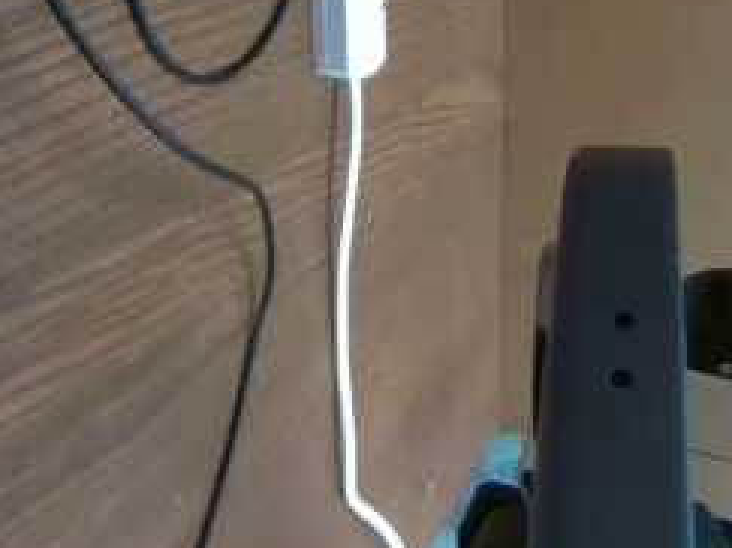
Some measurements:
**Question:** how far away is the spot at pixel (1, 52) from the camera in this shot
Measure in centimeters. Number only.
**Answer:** 38.3

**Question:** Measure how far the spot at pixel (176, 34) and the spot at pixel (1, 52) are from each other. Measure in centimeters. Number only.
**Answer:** 11.0

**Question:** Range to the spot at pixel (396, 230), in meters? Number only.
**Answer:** 0.772

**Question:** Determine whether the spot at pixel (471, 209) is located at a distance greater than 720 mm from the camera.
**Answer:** Yes.

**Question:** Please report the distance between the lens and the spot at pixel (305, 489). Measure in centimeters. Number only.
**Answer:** 67.0

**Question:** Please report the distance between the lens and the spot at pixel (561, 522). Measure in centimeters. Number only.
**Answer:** 7.3

